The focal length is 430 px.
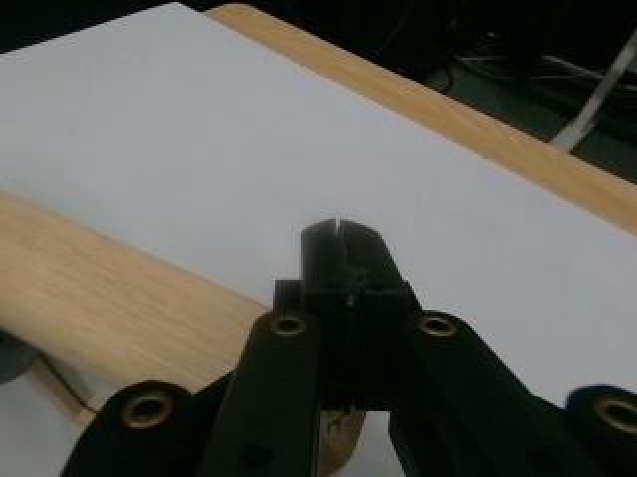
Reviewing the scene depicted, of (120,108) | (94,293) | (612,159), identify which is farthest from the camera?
(612,159)

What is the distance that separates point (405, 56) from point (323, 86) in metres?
1.239

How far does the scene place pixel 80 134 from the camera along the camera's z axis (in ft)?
1.068

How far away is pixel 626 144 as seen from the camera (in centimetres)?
158.1

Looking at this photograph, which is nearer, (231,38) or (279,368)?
(279,368)

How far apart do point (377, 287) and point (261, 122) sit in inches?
11.98

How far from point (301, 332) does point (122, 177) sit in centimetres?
27.1

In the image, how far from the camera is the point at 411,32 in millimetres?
1441

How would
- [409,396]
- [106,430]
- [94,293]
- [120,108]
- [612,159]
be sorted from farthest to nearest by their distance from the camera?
[612,159]
[120,108]
[94,293]
[409,396]
[106,430]

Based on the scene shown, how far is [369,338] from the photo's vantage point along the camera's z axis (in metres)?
0.080

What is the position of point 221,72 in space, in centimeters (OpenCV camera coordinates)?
(-9.2, -15.8, 40.6)

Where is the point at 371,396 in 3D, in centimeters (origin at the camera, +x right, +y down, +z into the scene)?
(1.0, 3.0, 8.1)

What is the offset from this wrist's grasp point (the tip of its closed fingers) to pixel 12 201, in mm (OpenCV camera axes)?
(-91, -17, 8)

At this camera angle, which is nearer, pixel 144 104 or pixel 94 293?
pixel 94 293

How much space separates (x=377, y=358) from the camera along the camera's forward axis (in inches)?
3.17

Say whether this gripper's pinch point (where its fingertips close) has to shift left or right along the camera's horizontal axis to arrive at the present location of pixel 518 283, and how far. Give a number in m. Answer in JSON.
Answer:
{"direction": "right", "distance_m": 0.121}

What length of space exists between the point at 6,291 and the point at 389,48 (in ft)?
5.095

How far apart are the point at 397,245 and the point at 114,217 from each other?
18.5 centimetres

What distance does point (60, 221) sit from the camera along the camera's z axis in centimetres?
11.3

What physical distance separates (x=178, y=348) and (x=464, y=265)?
231 millimetres

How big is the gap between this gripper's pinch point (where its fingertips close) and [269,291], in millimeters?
142

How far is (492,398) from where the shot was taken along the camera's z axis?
57 millimetres

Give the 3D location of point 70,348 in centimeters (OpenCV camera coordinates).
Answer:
(-5.9, 2.6, 9.9)

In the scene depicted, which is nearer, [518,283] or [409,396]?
[409,396]

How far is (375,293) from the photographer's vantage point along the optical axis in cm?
7.8

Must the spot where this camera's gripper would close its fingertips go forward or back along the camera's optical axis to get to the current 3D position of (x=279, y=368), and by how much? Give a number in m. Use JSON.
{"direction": "back", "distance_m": 0.051}

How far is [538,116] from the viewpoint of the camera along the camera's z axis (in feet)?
5.275
